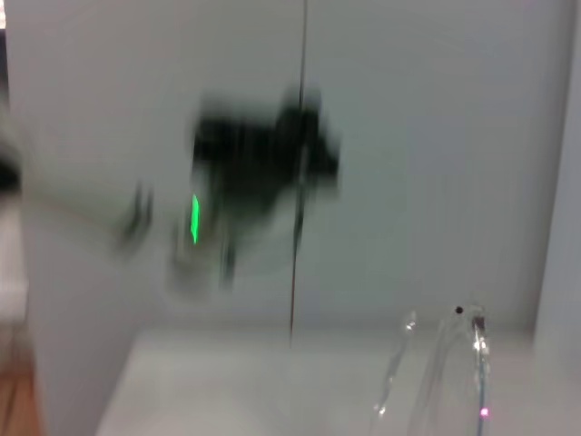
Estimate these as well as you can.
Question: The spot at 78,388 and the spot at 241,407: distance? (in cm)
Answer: 38.4

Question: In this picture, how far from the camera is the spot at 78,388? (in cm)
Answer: 83.7

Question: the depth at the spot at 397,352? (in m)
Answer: 0.721

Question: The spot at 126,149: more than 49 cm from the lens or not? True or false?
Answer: true

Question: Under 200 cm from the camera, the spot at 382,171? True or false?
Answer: true

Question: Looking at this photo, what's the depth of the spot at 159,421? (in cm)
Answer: 55.2

